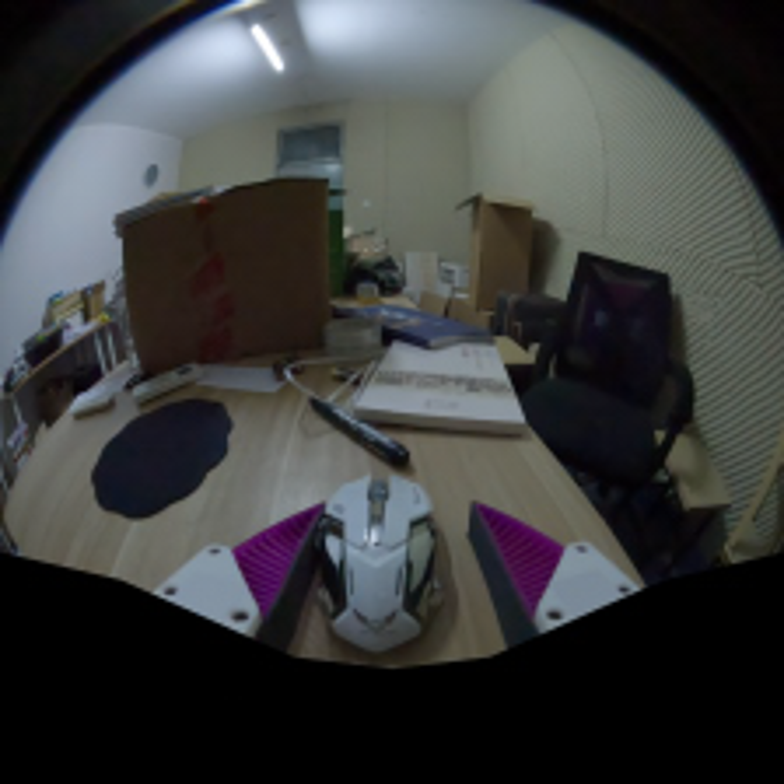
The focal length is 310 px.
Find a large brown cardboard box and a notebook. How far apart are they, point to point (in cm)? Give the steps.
Large brown cardboard box: pixel (236, 274), depth ≈ 44.4 cm
Notebook: pixel (467, 386), depth ≈ 35.7 cm
Gap in the image plane ≈ 40.3 cm
Depth gap = 44.4 - 35.7 = 8.7 cm
Distance = √(gap in the image plane² + depth gap²) = √(40.3² + 8.7²) = 41.2 cm
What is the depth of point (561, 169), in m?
1.34
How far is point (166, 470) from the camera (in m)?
0.23
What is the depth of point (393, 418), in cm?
30.7
